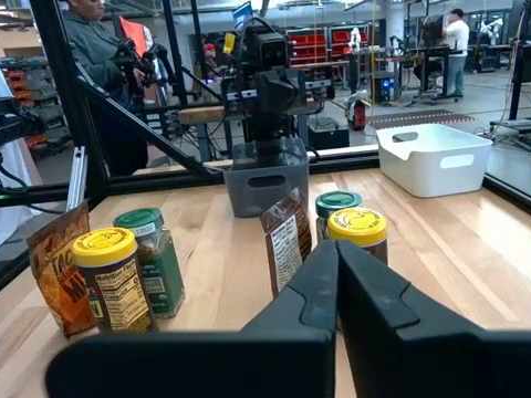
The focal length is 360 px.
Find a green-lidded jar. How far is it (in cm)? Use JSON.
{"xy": [143, 220], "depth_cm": 33.3}
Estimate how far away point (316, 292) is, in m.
0.07
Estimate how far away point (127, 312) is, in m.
0.30
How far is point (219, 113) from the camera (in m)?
1.98
